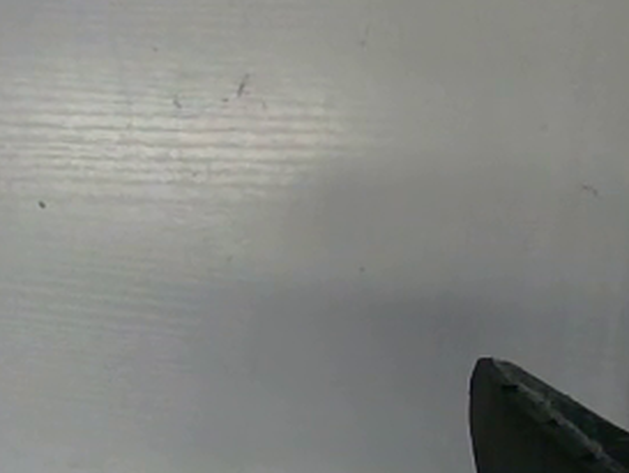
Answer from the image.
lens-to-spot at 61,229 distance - 14 in
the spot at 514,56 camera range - 14 in
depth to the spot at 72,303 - 14 in
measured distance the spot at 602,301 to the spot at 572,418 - 10 in
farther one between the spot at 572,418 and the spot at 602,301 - the spot at 602,301
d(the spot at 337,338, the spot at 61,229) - 5 in
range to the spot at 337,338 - 14 in
